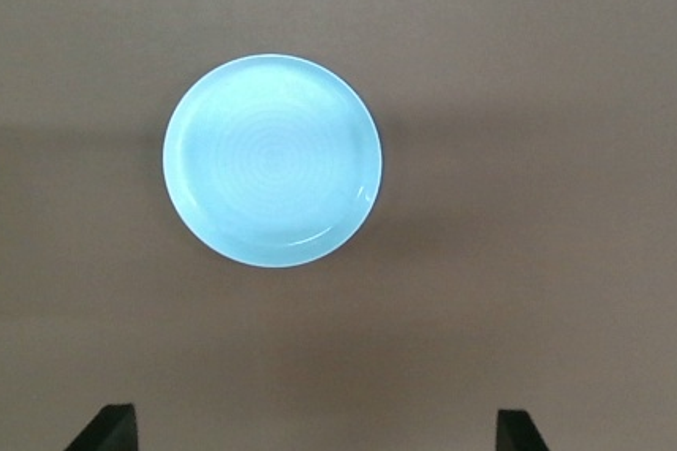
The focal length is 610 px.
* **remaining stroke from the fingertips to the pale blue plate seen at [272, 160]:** 38 cm
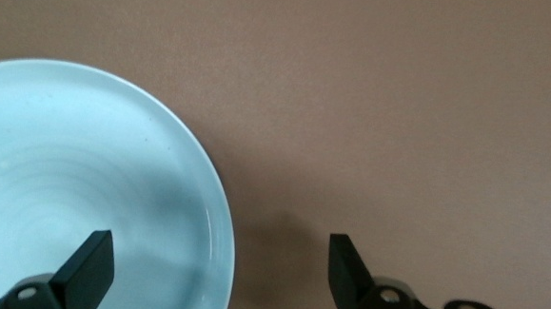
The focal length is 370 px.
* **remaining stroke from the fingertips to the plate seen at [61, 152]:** 3 cm
